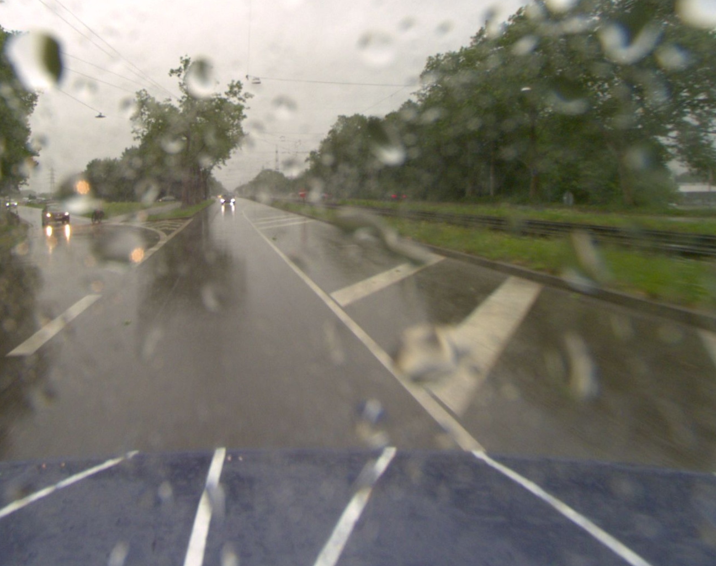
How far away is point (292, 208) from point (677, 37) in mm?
25547

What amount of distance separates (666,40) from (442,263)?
3222 cm

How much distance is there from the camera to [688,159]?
45.6 metres

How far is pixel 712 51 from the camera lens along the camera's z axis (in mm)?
37014

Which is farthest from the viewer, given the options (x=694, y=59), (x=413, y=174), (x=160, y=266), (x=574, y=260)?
(x=413, y=174)

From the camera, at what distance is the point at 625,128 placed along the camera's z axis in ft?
137

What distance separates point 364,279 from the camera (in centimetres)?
966

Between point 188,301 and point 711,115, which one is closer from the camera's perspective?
point 188,301

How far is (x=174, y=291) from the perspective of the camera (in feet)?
27.4

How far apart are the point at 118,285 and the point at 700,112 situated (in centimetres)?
4735

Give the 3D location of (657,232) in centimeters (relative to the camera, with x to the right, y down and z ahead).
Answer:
(877, -178, 1860)

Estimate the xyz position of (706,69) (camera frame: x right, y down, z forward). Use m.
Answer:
(23.84, -15.64, 41.96)

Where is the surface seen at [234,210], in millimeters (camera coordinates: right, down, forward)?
(-17915, -10039, 69654)

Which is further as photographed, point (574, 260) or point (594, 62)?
point (594, 62)

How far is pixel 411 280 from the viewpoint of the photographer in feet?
32.0

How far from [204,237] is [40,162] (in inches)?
1436

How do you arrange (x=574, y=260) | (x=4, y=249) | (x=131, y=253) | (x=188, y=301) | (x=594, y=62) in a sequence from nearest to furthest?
(x=188, y=301), (x=574, y=260), (x=131, y=253), (x=4, y=249), (x=594, y=62)

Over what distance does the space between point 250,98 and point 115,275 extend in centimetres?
3200

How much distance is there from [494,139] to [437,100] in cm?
956

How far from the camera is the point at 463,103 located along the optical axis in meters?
47.8

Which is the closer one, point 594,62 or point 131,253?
point 131,253

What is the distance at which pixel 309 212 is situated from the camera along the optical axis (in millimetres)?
30125

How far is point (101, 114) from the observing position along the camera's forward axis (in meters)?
25.2
